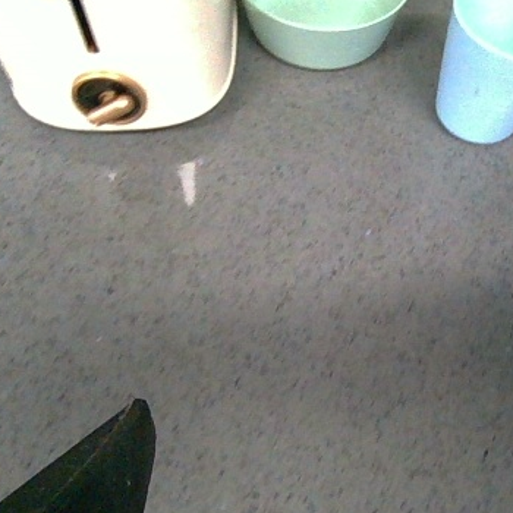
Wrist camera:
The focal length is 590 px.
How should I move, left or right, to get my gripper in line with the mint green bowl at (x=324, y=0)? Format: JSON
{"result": "left"}
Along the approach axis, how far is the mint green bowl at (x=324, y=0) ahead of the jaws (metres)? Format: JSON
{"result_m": 0.398}
